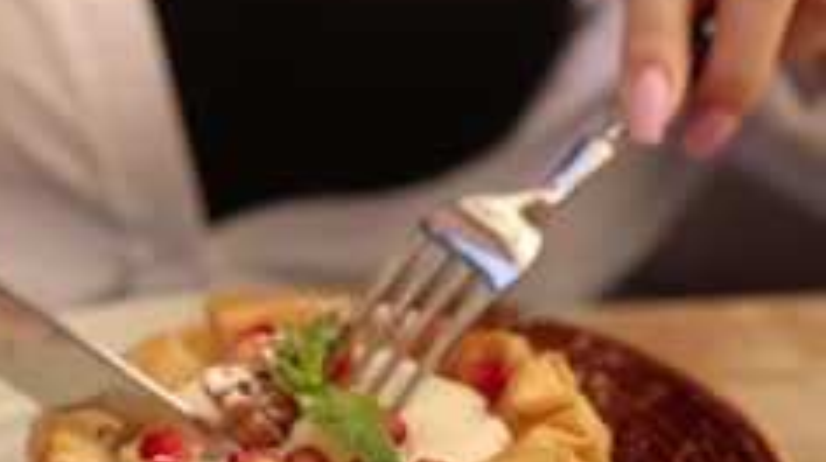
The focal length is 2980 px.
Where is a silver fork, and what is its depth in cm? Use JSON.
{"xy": [460, 271], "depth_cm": 68.4}
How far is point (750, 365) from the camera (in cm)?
75.8
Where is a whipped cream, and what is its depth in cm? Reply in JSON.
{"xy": [428, 435], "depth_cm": 64.3}
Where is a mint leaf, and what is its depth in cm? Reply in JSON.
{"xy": [355, 428], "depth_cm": 60.9}
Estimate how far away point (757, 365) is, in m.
0.758
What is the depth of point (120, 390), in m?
0.645
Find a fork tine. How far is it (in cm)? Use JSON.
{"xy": [397, 302], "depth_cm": 68.1}
